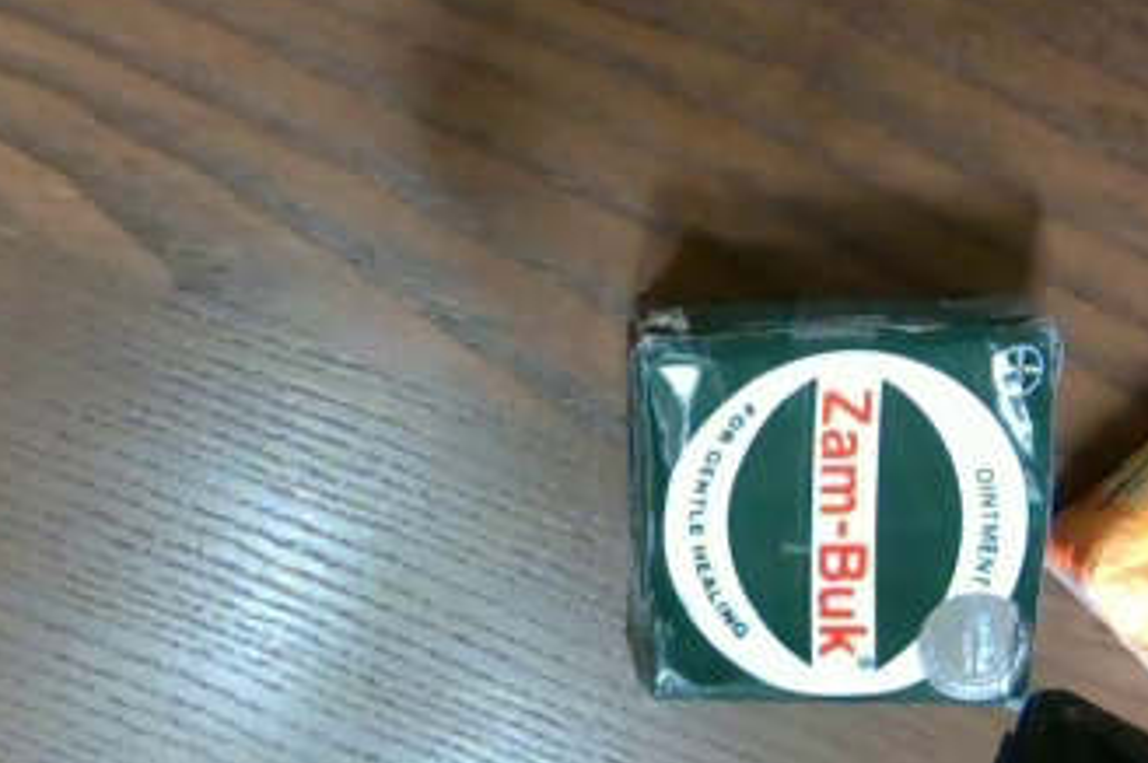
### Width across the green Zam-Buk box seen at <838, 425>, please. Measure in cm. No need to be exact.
6

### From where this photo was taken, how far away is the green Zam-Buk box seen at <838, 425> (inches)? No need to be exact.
7

